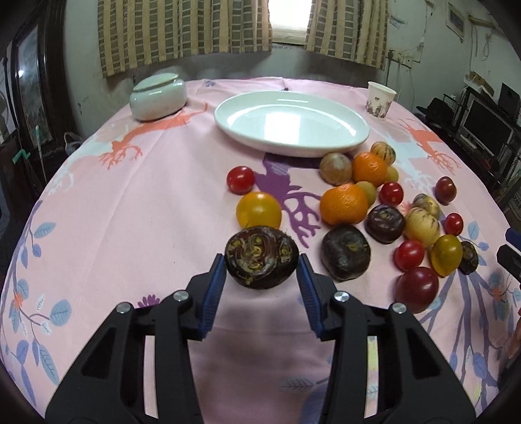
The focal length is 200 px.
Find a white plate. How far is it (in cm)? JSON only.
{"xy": [281, 122], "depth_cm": 32.2}
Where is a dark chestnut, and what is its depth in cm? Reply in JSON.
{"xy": [384, 221], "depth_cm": 16.5}
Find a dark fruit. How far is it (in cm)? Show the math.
Location: (261, 256)
Opposite edges: (225, 259), (298, 255)
Size in pixels = √((298 − 225)² + (259 − 255)²) = 73 px
Real size ≈ 4.2 cm
Depth = focal length × real size / size in pixels = 200 × 4.2 / 73 = 11.5 cm
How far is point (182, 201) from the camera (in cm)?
20.0
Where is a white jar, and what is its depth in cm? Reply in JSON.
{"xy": [160, 95], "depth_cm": 32.6}
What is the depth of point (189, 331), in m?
0.061
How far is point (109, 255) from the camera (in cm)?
15.0
